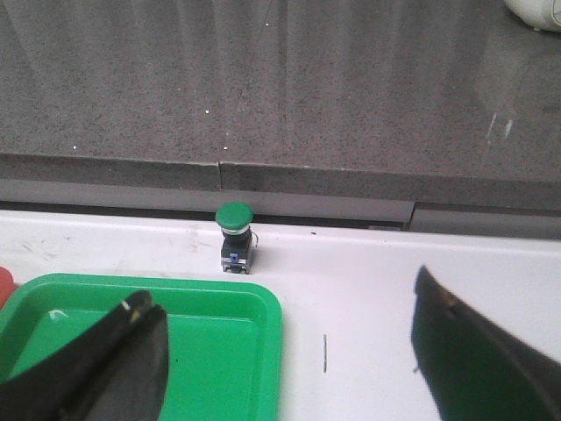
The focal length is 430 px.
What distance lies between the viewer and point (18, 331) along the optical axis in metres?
0.399

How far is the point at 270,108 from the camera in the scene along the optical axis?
559 mm

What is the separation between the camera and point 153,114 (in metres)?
0.545

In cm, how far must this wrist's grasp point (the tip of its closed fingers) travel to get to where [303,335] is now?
31.7

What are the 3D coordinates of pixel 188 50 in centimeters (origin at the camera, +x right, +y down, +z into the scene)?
(-14.2, -24.0, 69.4)

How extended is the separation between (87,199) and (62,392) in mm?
512

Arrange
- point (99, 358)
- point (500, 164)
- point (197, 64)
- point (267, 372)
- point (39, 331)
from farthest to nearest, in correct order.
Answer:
point (197, 64)
point (500, 164)
point (39, 331)
point (267, 372)
point (99, 358)

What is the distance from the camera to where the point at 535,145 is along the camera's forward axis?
19.63 inches

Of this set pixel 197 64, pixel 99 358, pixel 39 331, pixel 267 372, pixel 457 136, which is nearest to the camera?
pixel 99 358

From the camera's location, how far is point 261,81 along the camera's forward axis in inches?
24.28

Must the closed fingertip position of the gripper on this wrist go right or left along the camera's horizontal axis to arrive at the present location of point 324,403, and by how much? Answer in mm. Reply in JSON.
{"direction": "right", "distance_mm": 37}

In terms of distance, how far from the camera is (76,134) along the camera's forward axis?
0.510m

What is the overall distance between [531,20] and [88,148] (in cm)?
75.2

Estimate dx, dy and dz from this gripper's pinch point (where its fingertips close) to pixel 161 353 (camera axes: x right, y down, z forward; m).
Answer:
(-0.033, 0.008, -0.003)

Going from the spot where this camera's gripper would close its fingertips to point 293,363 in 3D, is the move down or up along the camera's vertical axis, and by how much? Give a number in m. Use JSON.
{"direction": "down", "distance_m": 0.117}

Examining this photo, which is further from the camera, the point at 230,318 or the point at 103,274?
the point at 103,274

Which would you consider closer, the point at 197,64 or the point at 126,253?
the point at 126,253

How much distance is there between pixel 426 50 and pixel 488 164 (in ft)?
1.015

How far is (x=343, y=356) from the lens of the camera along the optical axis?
1.315 feet

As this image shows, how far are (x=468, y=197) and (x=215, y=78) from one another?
0.375 metres

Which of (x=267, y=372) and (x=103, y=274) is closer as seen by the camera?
(x=267, y=372)

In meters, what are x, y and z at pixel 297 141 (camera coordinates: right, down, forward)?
(0.023, -0.068, 0.501)

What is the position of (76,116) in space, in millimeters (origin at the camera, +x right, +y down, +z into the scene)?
(-250, -104, 540)

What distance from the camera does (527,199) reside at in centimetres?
46.4

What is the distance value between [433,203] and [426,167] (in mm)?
55

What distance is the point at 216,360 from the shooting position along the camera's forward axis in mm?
396

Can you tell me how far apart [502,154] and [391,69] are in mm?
232
